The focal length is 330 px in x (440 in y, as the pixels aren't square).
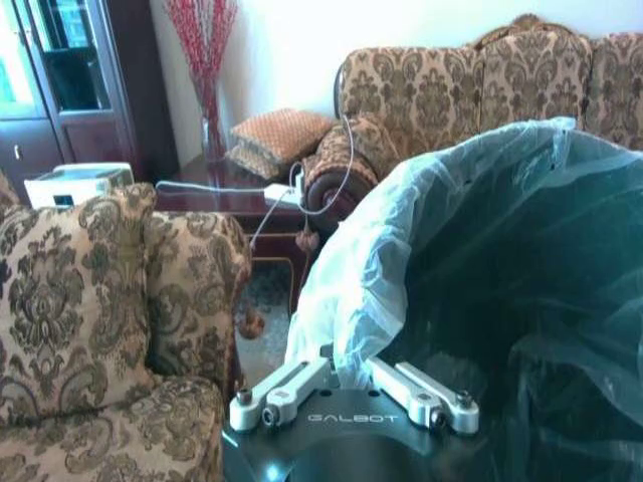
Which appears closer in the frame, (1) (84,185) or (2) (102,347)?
(2) (102,347)

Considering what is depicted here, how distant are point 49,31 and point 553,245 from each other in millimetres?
2365

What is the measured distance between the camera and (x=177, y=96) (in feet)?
7.081

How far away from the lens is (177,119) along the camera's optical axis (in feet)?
7.228

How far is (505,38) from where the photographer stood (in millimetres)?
1690

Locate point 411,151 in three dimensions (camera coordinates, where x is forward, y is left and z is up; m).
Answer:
(1.747, -0.467, 0.380)

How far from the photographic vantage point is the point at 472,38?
1867 mm

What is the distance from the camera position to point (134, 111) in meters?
1.829

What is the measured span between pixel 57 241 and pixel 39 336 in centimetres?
16.9

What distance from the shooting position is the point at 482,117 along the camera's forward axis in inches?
68.20

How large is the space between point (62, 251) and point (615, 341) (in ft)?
3.241

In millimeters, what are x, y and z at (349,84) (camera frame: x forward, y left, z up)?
(1738, -132, 643)

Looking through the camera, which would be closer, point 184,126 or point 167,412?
point 167,412

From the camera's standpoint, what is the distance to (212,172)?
1.834 meters

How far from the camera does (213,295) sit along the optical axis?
0.854m

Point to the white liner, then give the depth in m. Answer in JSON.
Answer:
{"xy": [351, 290], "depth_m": 0.167}

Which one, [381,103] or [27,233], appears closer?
[27,233]

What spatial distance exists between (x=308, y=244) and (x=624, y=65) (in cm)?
168.1
